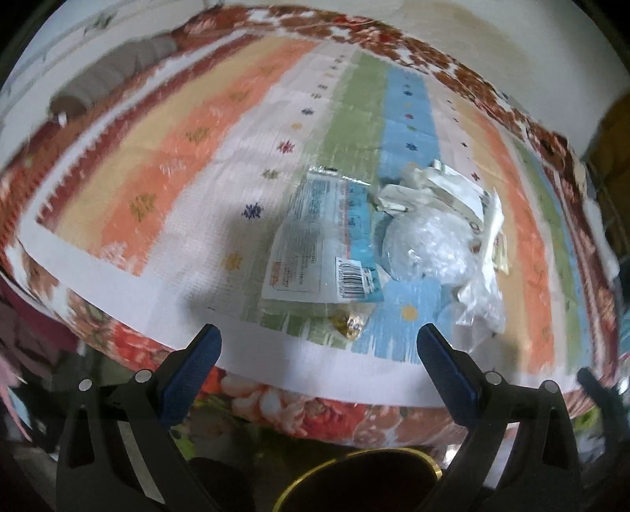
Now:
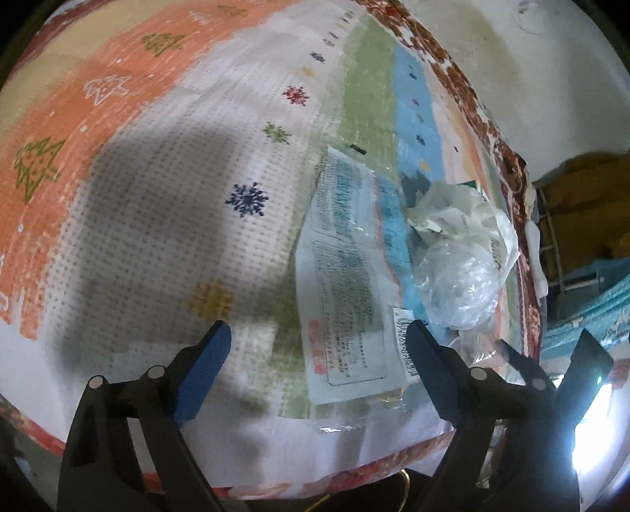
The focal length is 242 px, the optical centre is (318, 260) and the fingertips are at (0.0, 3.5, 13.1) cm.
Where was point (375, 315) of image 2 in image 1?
[317, 259]
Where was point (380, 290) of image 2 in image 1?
[327, 247]
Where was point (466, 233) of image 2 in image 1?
[421, 203]
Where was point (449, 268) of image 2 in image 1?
[400, 229]
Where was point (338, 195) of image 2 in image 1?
[312, 200]
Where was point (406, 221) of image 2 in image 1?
[375, 208]
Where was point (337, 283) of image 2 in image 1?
[293, 243]
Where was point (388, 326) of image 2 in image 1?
[330, 267]
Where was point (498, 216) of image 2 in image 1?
[435, 180]
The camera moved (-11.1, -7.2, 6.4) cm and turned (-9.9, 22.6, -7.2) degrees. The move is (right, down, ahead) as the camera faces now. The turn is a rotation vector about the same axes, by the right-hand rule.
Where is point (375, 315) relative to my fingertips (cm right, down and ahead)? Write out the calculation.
In image 1: (317, 259)
Lens distortion: small
Corrected for the turn = (317, 259) rotated by (9.9, -22.6, 7.2) degrees = (218, 208)
Shift in x = 218 − 375 = -157 px
Pixels from centre = 218 − 318 = -100 px
Depth = (focal length × move right − pixels from centre × move ahead) ÷ shift = (242 × (-11.1) − (-100) × 6.4) ÷ (-157) = (-2686.2 − (-640)) ÷ (-157) = -2046.2 ÷ (-157) = 13.0 cm
Right of the camera ≈ 3.2 cm
Down from the camera ≈ 3.1 cm
From the fingertips = (right, down, depth) − fingertips = (3.2, 3.1, 13.0) − (0.0, 3.5, 13.1) = (3.2, -0.4, -0.1) cm
Between the fingers? maybe
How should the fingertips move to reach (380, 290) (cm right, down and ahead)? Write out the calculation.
In image 1: (327, 247)
Lens distortion: small
Corrected for the turn = (327, 247) rotated by (9.9, -22.6, 7.2) degrees = (231, 196)
Shift in x = 231 − 380 = -149 px
Pixels from centre = 231 − 318 = -87 px
Depth = (focal length × move right − pixels from centre × move ahead) ÷ shift = (242 × (-11.1) − (-87) × 6.4) ÷ (-149) = (-2686.2 − (-556.8)) ÷ (-149) = -2129.4 ÷ (-149) = 14.3 cm
Right of the camera = (x − centre x) × depth ÷ focal length = (380 − 318) × 14.3 ÷ 242 = 3.7 cm
Down from the camera = (y − centre y) × depth ÷ focal length = (290 − 260) × 14.3 ÷ 242 = 1.8 cm
From the fingertips = (right, down, depth) − fingertips = (3.7, 1.8, 14.3) − (0.0, 3.5, 13.1) = (3.7, -1.7, 1.2) cm
Between the fingers? no
